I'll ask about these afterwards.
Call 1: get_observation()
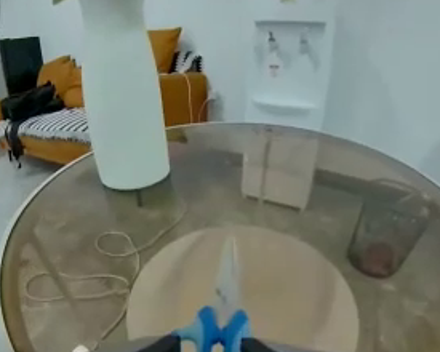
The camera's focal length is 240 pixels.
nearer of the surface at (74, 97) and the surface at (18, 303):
the surface at (18, 303)
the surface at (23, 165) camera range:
1.7 m
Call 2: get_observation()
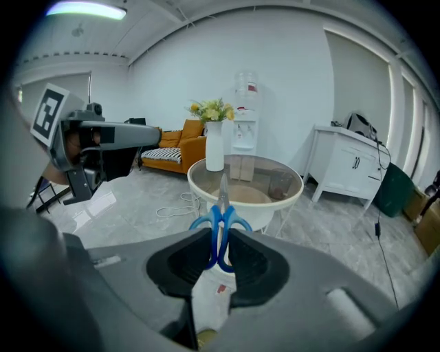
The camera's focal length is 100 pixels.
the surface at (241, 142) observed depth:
1.2 m
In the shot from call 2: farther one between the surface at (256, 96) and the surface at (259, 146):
the surface at (259, 146)
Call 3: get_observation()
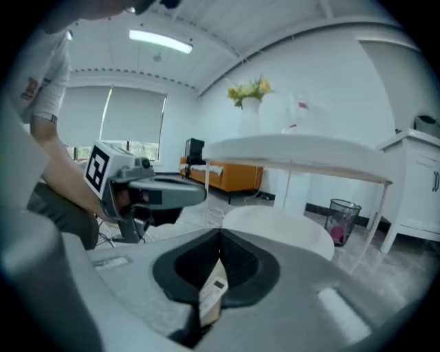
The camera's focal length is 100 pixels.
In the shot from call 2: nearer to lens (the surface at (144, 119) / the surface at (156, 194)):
the surface at (156, 194)
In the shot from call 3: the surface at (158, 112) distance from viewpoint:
2.6 m
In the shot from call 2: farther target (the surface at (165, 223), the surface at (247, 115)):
the surface at (247, 115)
